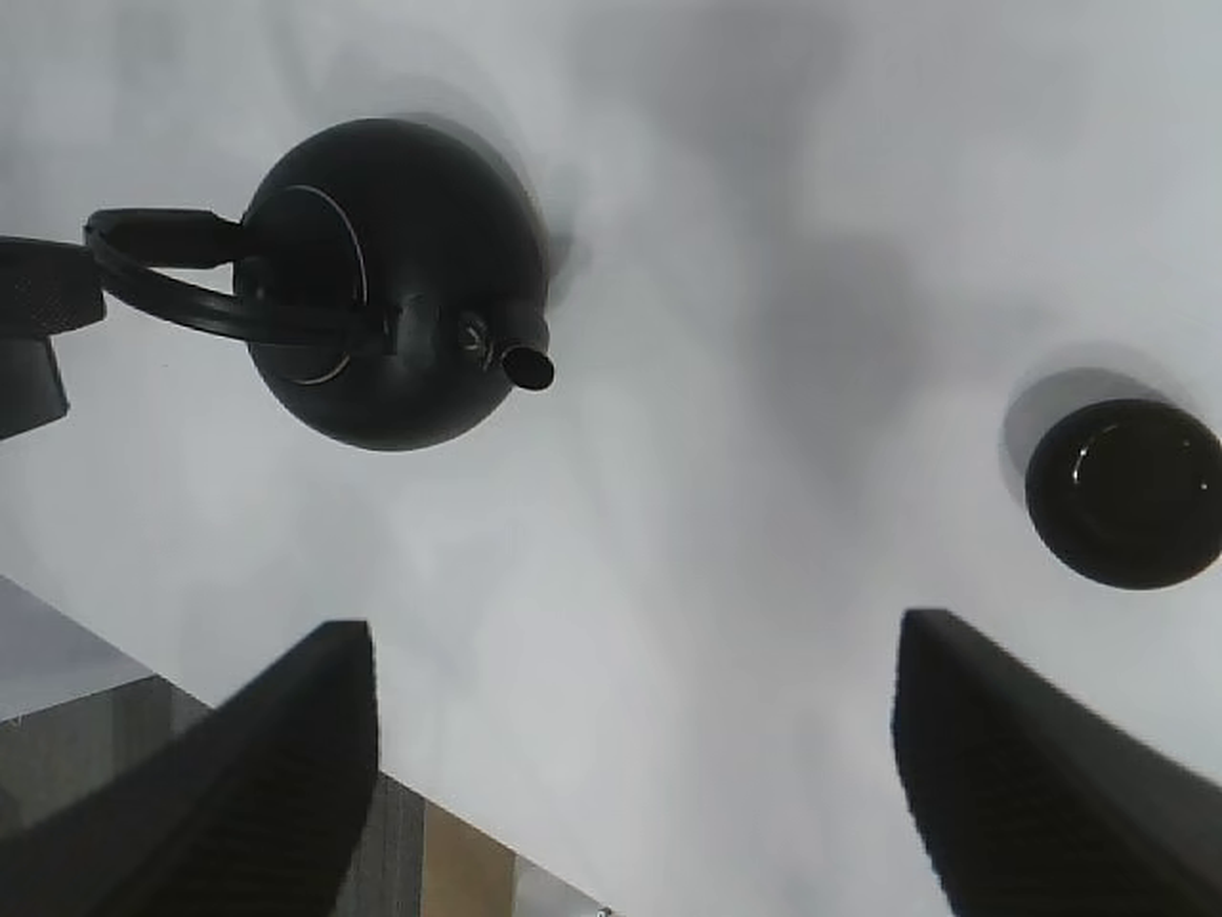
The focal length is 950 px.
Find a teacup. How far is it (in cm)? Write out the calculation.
Position in the image: (1125, 490)
Endpoints: (1123, 400), (1123, 589)
Apparent size = 589 - 400 = 189 px
Physical size ≈ 5.4 cm
Depth = focal length × physical size / apparent size = 950 × 5.4 / 189 = 27.1 cm
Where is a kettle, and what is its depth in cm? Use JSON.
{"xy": [392, 287], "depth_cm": 32.4}
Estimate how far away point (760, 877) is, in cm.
35.7
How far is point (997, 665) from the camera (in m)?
0.100
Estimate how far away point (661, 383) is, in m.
0.374
